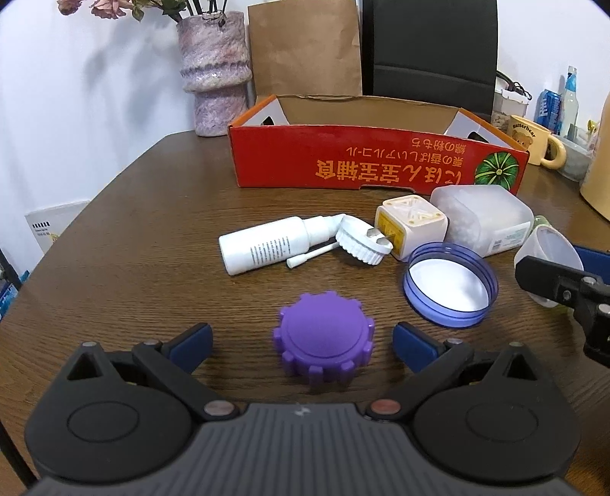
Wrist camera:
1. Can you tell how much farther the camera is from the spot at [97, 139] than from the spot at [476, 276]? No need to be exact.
About 388 millimeters.
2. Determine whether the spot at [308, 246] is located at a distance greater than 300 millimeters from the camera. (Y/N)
N.
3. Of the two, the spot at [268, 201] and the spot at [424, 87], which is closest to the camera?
The spot at [268, 201].
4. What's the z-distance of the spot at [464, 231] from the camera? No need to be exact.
About 191 millimeters.
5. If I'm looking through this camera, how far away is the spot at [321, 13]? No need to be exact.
About 380 millimeters.
